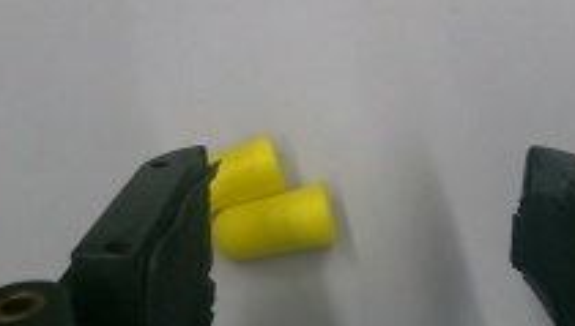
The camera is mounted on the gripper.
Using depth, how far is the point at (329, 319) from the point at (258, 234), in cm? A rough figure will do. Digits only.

2

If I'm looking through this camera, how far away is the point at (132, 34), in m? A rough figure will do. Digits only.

0.14

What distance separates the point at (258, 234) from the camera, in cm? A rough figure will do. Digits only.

12

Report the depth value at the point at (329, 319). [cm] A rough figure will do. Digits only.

12

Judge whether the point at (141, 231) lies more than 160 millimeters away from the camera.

No

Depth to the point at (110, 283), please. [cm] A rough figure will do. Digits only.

7

